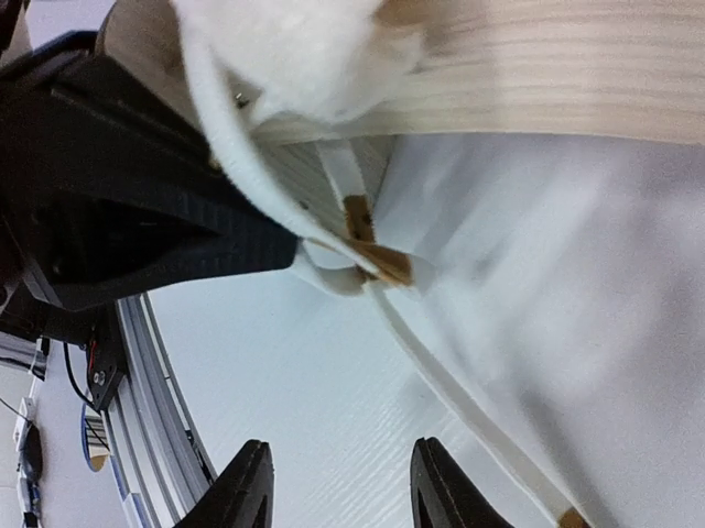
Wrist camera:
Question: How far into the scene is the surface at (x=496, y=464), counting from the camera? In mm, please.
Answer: About 121 millimeters.

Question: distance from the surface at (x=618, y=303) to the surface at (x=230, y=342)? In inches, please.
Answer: About 8.3 inches.

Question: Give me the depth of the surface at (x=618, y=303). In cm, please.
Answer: About 11.3 centimeters.

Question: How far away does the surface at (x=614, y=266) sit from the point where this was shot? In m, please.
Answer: About 0.117 meters.

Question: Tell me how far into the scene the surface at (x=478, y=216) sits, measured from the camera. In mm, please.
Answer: About 158 millimeters.

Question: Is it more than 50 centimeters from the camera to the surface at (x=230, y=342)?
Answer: No.

